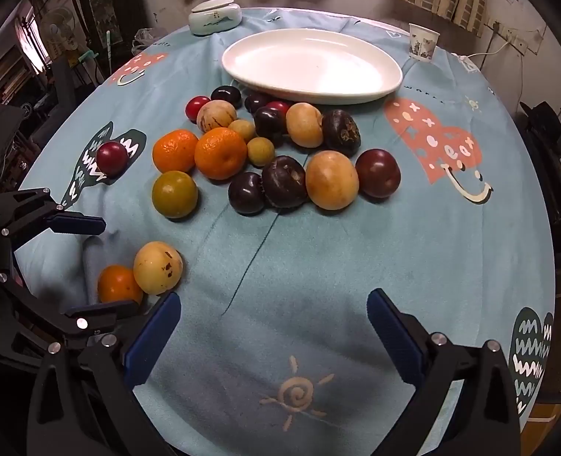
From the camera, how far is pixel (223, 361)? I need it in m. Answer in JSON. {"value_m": 0.130}
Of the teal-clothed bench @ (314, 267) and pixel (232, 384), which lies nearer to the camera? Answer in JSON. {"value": "pixel (232, 384)"}
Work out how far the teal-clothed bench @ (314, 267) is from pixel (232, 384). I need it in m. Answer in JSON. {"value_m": 0.101}
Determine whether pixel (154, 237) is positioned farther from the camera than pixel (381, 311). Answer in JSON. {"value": true}
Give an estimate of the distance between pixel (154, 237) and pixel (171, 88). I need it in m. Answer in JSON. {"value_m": 0.250}
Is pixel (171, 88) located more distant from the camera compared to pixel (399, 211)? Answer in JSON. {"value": true}
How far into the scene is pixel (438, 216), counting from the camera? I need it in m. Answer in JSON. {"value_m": 0.175}
